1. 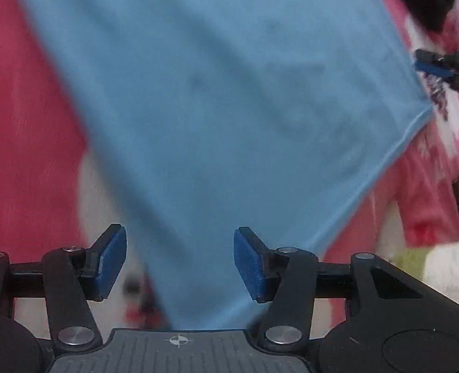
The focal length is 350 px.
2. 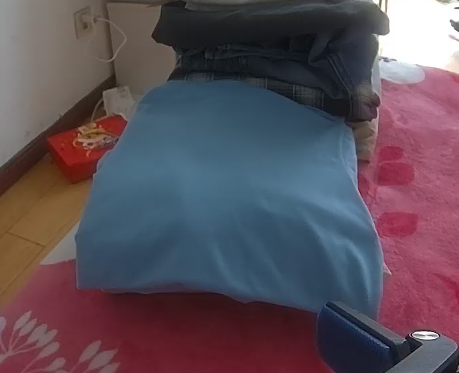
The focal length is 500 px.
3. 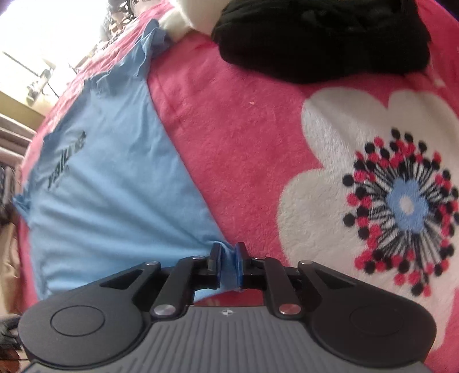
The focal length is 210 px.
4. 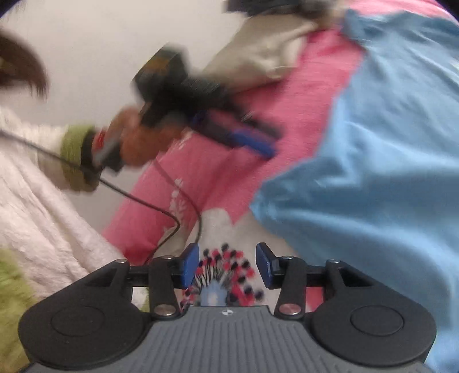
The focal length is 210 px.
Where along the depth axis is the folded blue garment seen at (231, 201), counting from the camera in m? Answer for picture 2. 0.316 meters
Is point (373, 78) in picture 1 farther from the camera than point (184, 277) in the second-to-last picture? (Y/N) Y
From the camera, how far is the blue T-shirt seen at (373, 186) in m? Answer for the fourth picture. 0.159 meters
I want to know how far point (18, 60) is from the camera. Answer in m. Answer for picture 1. 0.143 meters
